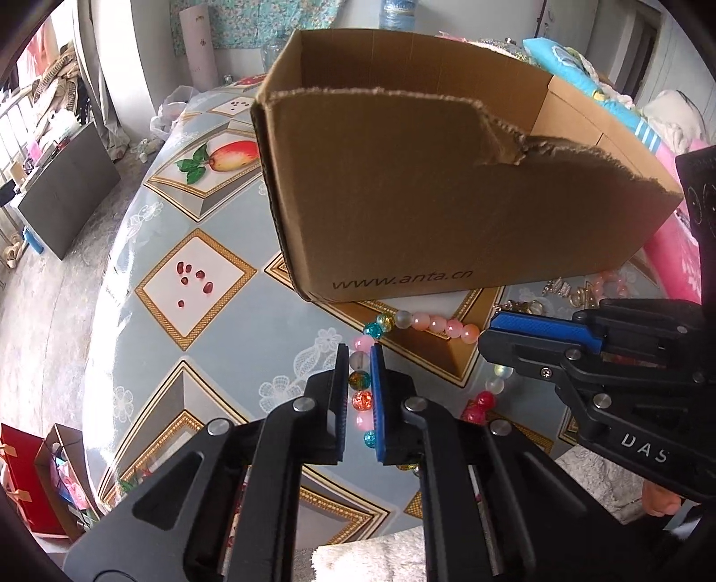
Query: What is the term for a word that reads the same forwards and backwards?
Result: Such a word is called a palindrome.
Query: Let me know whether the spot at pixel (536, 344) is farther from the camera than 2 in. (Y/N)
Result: Y
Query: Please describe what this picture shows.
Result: The picture shows black gripper jaws near a string of colourful beads on a table with a patterned grey covering, beside a large open box, with a second black gripper at the right and a cluttered room in the background.
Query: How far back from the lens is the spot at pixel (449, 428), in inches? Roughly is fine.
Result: 3
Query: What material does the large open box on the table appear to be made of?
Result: The box appears to be made of brown corrugated cardboard.
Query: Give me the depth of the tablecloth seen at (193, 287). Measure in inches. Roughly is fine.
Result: 6
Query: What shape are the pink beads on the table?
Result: The pink beads are round.
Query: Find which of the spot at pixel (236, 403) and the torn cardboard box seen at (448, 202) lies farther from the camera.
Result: spot at pixel (236, 403)
